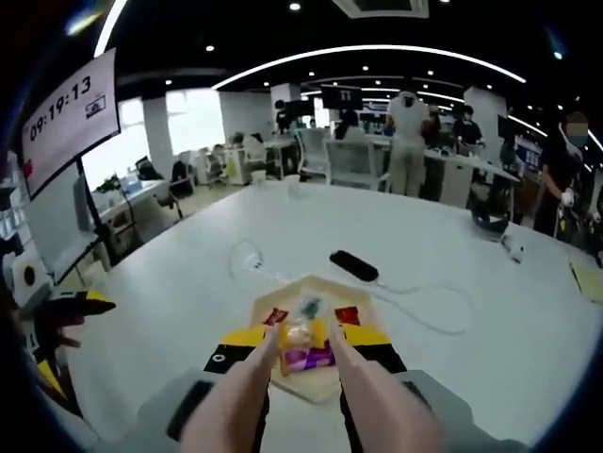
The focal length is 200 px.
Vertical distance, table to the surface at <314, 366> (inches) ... 0.8
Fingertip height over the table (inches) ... 6.7
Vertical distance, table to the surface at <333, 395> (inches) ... 0.0
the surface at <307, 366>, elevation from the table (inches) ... 0.9
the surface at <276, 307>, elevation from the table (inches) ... 0.6
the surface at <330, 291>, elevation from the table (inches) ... 0.7
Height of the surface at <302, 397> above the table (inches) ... 0.0
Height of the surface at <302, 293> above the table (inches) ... 0.7
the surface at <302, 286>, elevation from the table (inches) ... 1.0
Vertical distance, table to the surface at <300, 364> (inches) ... 0.9
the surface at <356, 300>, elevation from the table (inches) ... 0.6
